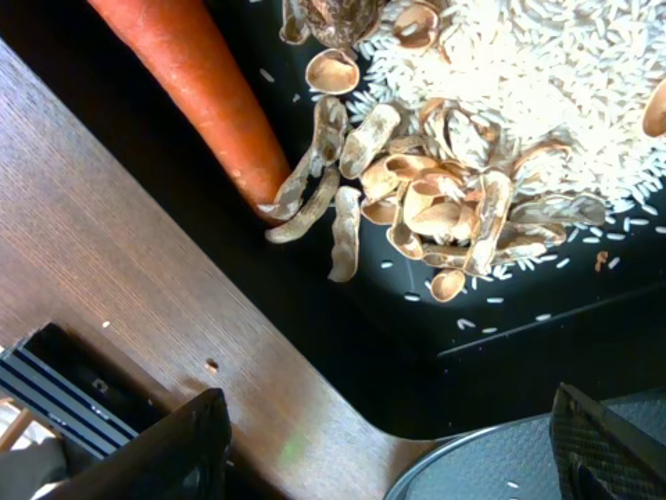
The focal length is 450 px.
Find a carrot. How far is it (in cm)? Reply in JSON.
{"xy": [165, 28], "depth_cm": 13.2}
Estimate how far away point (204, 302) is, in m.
0.236
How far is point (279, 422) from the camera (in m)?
0.288
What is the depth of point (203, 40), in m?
0.139
